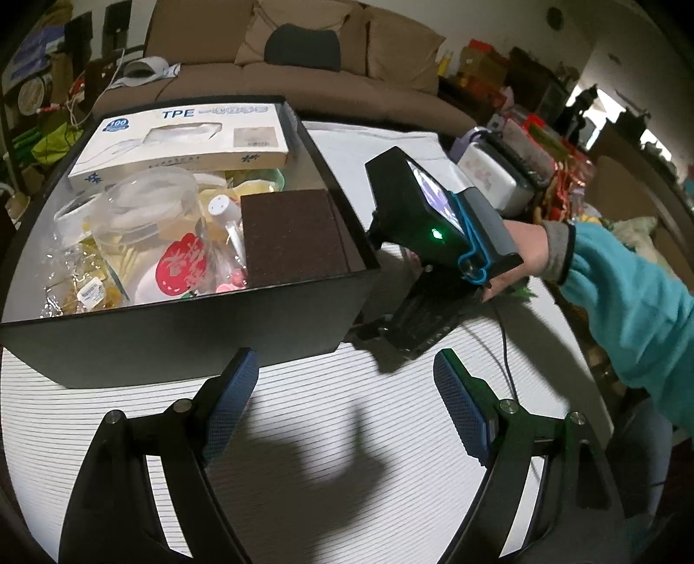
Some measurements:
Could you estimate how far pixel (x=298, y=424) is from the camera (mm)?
Approximately 190 millimetres.

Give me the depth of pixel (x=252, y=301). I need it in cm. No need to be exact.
Approximately 13 centimetres.

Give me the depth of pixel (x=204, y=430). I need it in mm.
Approximately 65 millimetres.

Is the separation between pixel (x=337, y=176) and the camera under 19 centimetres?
Nope.

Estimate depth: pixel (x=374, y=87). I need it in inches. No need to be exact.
Approximately 40 inches.

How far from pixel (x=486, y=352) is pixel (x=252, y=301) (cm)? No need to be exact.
Approximately 27 centimetres.

